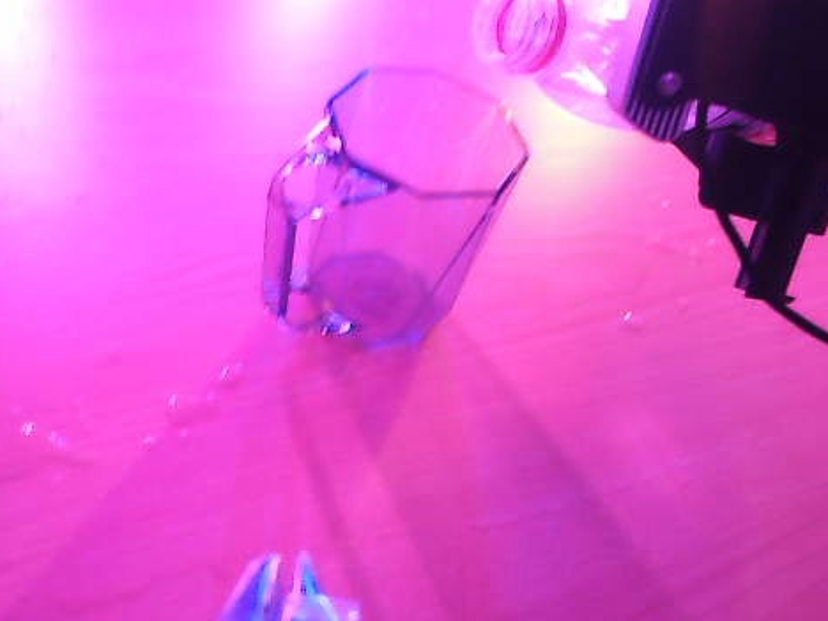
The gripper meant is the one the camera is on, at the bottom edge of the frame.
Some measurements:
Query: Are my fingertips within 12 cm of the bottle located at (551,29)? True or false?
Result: false
